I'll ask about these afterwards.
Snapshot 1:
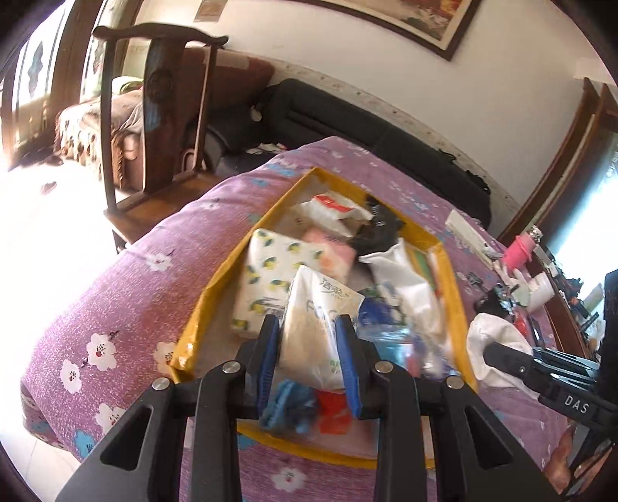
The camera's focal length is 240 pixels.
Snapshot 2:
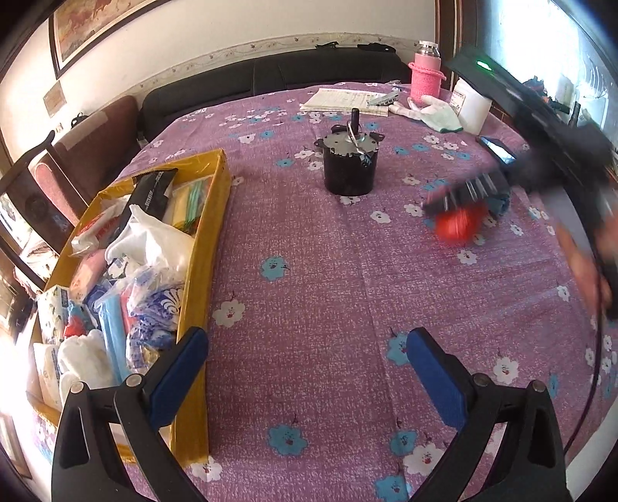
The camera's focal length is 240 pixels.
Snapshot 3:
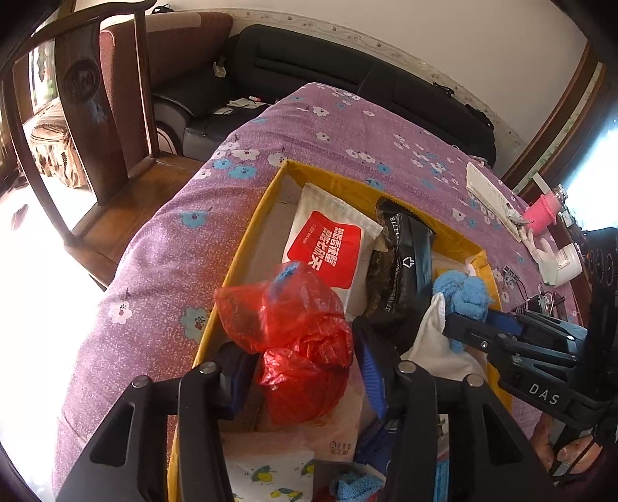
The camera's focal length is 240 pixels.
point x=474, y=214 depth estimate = 33.9 centimeters
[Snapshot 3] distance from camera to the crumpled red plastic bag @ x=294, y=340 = 8.7 centimeters
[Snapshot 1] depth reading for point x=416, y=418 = 5.1 centimeters
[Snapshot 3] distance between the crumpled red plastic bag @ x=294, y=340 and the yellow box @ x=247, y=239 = 6.5 centimeters
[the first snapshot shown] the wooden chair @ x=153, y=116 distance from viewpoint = 45.5 centimeters
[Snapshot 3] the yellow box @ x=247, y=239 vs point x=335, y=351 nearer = point x=335, y=351
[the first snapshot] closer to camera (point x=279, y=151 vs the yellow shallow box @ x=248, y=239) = the yellow shallow box @ x=248, y=239
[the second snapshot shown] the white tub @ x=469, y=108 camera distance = 30.8 centimeters
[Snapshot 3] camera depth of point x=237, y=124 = 89.8 centimeters
